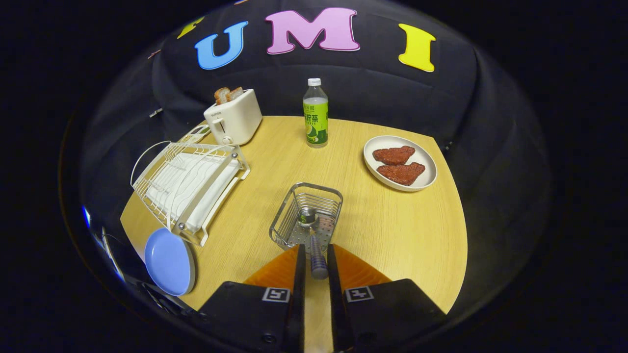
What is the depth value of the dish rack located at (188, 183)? 35.0 cm.
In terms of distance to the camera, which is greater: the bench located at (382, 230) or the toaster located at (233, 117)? The toaster.
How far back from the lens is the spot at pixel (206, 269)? 20.3 cm.
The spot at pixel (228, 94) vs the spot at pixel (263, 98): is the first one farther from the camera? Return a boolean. False
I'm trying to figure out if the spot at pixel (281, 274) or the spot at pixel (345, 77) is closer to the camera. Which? The spot at pixel (281, 274).
